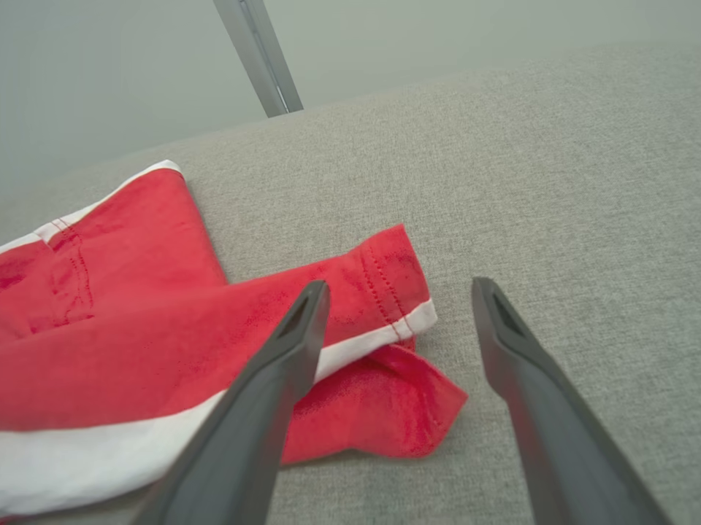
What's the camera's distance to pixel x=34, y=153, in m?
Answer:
approx. 0.779 meters
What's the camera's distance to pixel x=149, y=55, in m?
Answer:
approx. 0.644 meters
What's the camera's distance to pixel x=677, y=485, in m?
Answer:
approx. 0.094 meters
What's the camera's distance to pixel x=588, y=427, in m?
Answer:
approx. 0.059 meters
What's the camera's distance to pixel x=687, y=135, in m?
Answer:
approx. 0.186 meters
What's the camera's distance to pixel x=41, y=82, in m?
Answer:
approx. 0.678 meters
